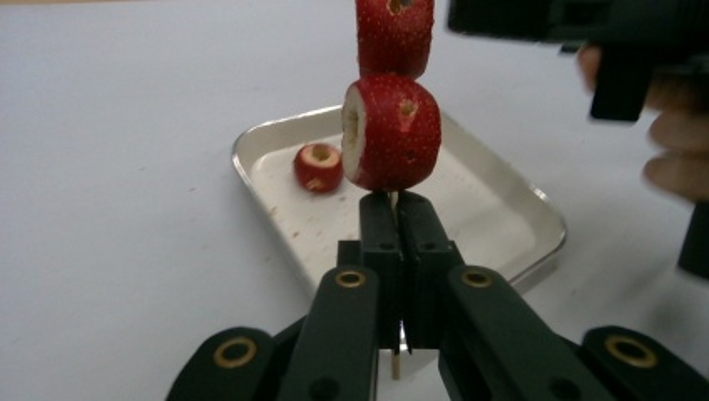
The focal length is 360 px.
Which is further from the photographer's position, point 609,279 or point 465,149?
point 465,149

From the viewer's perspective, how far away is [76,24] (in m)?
0.29

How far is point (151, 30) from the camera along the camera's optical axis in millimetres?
307

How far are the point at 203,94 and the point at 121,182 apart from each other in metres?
0.10

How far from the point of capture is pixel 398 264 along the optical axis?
7.6 centimetres

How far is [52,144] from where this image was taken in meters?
0.20

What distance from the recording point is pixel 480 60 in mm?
387

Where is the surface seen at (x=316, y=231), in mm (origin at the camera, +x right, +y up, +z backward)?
(-19, -16, -187)

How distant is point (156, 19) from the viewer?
32.3 cm

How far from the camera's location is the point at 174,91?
0.833ft

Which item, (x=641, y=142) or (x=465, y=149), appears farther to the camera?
(x=641, y=142)

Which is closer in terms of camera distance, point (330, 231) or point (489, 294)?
point (489, 294)

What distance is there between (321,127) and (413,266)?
17.5cm

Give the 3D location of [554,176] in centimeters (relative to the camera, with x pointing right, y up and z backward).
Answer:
(14.7, 1.7, -26.2)

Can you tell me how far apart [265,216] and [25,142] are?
14.6 cm

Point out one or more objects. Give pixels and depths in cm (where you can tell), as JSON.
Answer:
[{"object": "tray", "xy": [520, 226], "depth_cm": 21.6}, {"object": "skewer", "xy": [397, 361]}]

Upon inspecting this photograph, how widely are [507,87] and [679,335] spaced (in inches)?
9.70

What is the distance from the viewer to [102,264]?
15.8 cm
